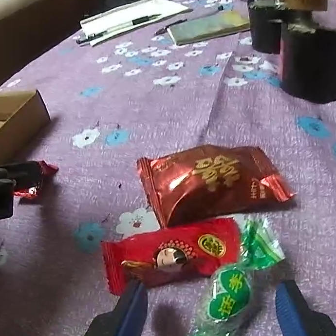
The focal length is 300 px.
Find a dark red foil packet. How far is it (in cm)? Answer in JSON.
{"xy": [214, 182], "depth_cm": 15.1}
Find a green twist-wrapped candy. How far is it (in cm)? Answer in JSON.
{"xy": [228, 304], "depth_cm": 11.3}
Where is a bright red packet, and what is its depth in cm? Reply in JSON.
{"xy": [173, 252], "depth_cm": 13.1}
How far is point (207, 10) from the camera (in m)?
0.434
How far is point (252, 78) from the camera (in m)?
0.246
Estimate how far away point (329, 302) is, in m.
0.122
